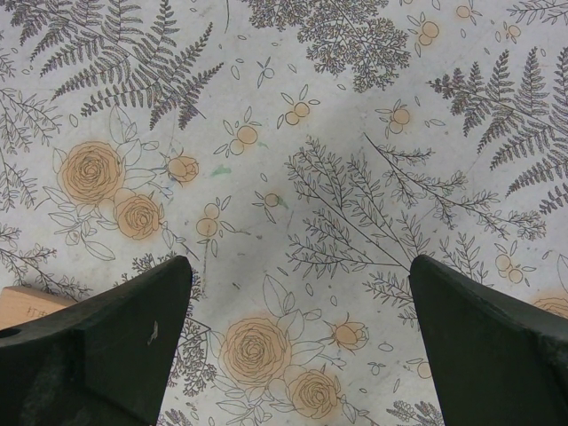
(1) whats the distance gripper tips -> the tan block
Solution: Roughly 167 mm.
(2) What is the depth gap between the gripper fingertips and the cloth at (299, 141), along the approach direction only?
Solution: Roughly 103 mm.
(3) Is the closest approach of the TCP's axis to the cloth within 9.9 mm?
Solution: No.
